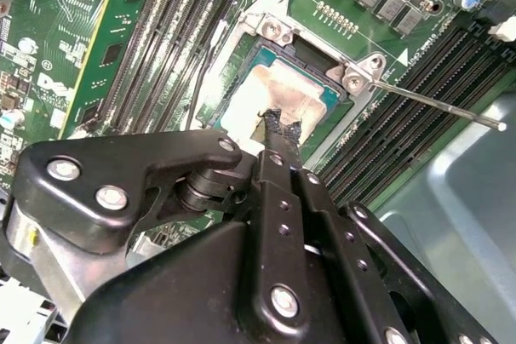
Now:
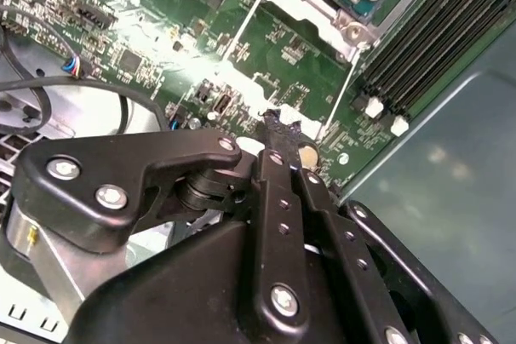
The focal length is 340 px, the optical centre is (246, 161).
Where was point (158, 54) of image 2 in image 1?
hidden
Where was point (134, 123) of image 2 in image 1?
hidden
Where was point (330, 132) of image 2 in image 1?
hidden
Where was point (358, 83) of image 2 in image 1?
hidden
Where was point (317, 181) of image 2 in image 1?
on the gripper
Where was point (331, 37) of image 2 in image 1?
hidden
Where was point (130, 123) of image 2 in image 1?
hidden
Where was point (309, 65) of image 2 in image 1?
hidden
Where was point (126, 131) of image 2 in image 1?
hidden
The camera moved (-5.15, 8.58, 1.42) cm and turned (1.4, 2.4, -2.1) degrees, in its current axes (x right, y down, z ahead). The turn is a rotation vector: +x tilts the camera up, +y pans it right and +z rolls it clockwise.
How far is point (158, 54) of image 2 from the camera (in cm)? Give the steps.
Same point in image 1: hidden, so can't triangulate
Estimated depth ≈ 19.6 cm
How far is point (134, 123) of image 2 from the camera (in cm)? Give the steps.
Same point in image 1: hidden, so can't triangulate
Estimated depth ≈ 23.5 cm
